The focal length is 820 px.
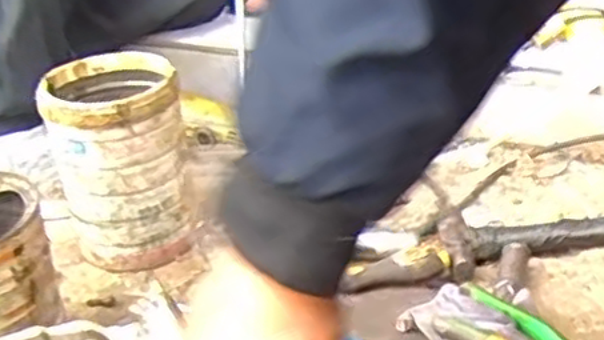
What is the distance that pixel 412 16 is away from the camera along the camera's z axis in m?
0.315

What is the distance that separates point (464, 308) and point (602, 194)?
0.323 meters

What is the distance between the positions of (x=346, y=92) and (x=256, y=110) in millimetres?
44

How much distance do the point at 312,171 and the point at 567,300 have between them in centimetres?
50.0

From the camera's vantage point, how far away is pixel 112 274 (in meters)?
0.874

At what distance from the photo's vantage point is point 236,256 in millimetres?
368

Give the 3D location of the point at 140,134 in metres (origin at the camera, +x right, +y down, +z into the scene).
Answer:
(-0.151, -0.034, 0.799)

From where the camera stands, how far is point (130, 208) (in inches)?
33.00

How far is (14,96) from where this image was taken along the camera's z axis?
979 millimetres

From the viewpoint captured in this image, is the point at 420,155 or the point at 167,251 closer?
the point at 420,155

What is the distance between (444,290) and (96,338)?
1.035 feet

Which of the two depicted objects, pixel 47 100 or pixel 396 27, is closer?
pixel 396 27

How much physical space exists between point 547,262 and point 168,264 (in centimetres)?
39.1

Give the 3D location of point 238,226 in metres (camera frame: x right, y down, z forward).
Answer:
(-0.027, 0.024, 0.364)

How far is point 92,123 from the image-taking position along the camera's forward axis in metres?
0.782

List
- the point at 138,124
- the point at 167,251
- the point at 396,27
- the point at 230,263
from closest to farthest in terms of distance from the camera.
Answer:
1. the point at 396,27
2. the point at 230,263
3. the point at 138,124
4. the point at 167,251

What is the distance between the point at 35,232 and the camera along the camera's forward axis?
66.9cm

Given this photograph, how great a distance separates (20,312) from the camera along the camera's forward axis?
0.668 metres

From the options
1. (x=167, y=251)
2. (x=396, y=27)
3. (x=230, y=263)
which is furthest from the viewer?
(x=167, y=251)

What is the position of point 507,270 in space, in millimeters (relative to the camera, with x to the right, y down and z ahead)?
(201, 99, 787)

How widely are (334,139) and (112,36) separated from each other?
2.760ft

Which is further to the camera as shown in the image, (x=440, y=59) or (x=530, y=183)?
(x=530, y=183)

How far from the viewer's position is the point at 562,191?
3.050 ft
